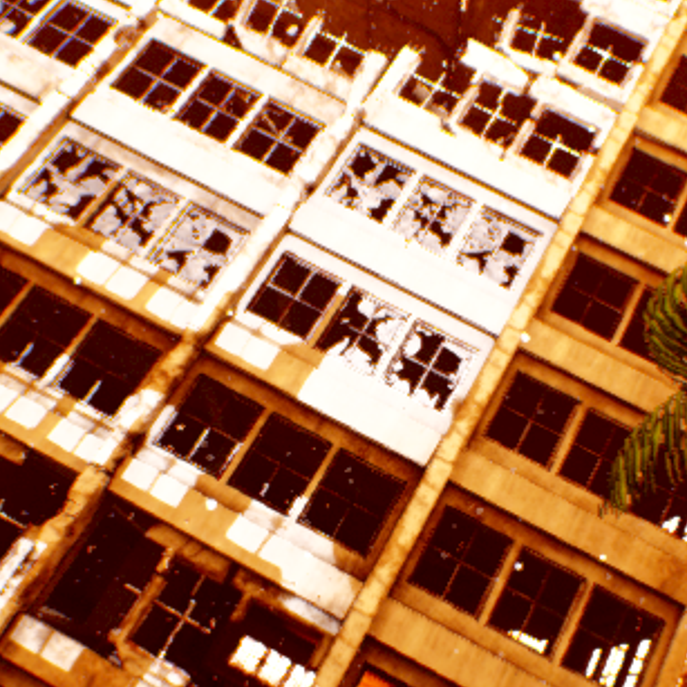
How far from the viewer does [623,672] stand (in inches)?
490

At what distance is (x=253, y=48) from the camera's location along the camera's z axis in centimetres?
1664

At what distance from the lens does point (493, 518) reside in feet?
39.6

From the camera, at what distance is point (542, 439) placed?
16539 mm

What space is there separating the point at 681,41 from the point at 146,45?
11.9m

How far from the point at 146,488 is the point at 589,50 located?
14.9 m

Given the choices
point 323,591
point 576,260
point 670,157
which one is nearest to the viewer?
point 323,591

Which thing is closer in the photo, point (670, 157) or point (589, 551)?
point (589, 551)

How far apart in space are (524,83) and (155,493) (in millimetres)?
11762

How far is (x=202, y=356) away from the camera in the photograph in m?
13.3

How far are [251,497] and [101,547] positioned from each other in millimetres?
16947

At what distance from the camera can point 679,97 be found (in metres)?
22.1

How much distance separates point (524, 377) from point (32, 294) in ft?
30.4

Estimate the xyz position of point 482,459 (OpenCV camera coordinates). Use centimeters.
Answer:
(248, 213, 1244)

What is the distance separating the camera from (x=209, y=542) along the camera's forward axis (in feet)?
38.1

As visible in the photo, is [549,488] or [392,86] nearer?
[549,488]

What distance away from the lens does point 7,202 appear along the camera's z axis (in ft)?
48.2

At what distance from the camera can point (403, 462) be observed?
492 inches

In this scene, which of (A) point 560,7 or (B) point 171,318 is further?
(A) point 560,7

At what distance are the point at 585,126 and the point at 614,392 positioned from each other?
6323mm

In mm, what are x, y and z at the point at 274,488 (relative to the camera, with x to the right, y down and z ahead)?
(-2056, 4489, 21195)

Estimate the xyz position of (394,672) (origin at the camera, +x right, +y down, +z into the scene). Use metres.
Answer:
(0.83, 5.35, 10.83)

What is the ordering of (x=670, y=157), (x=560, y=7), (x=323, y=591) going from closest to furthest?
(x=323, y=591) < (x=670, y=157) < (x=560, y=7)
